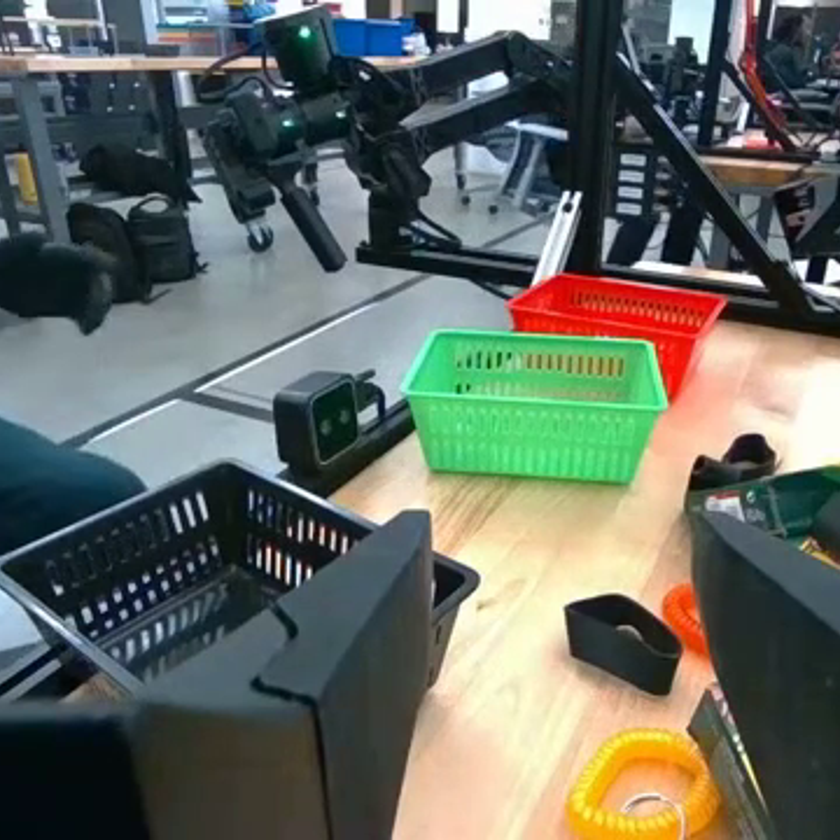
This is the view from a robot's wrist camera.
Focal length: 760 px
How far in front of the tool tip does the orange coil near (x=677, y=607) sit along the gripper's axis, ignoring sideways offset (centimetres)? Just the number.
20.7
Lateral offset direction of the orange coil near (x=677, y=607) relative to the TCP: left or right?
right
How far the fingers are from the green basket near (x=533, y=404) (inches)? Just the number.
12.7
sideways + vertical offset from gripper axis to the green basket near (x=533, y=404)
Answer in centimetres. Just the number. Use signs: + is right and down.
0.7, 9.0
